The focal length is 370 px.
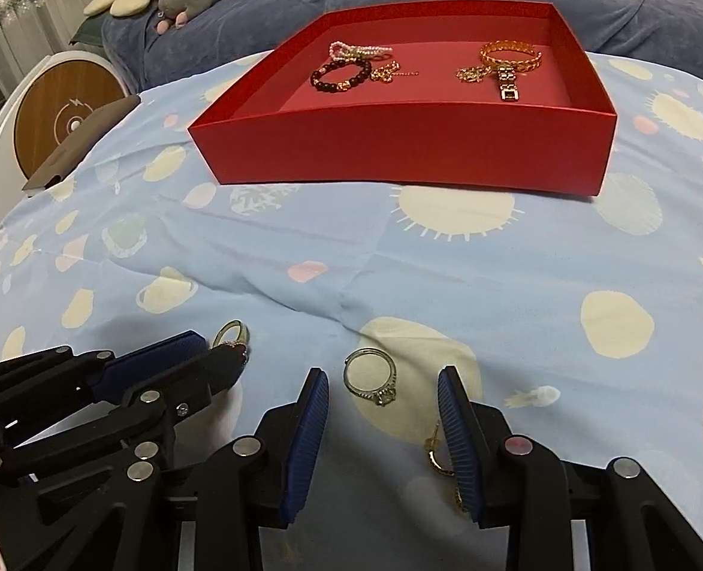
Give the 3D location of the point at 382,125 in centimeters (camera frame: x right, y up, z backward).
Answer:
(1.4, 7.7, -16.6)

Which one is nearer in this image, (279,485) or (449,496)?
(279,485)

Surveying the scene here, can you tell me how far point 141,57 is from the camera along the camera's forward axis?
922 mm

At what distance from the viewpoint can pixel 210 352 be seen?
0.139m

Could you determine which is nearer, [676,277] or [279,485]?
[279,485]

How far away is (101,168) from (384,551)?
0.433 meters

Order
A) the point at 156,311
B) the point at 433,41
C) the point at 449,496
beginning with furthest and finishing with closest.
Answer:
the point at 433,41
the point at 156,311
the point at 449,496

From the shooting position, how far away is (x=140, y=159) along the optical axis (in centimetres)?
31.1

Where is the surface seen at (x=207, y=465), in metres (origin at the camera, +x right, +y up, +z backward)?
(-0.033, -0.040, -0.072)

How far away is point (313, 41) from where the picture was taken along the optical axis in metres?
0.313

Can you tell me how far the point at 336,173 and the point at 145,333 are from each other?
0.461 ft

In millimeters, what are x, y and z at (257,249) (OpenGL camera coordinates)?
(-50, 19, -191)

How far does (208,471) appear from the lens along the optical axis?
0.070 m

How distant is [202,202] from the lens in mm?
237

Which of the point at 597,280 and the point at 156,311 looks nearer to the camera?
the point at 597,280

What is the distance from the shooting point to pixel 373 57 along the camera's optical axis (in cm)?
31.6

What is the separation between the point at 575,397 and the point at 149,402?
0.145m

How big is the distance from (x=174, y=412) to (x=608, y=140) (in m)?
0.207

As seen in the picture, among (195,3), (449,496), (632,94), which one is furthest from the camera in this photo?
(195,3)

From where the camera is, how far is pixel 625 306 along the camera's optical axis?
125 mm

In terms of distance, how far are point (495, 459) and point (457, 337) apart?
0.225 feet

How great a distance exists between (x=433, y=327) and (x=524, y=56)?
0.928 feet

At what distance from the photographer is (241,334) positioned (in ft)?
0.539
